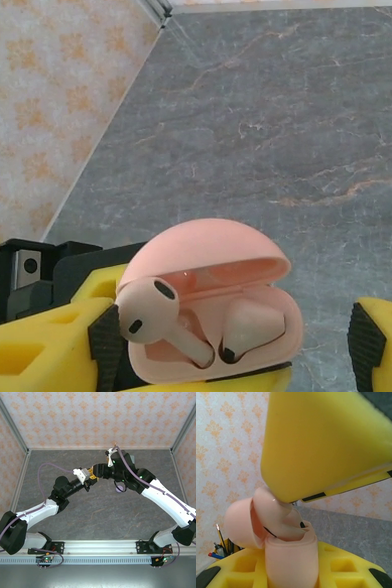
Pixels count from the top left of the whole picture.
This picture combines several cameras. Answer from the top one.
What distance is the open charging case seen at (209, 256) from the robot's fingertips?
1.7 cm
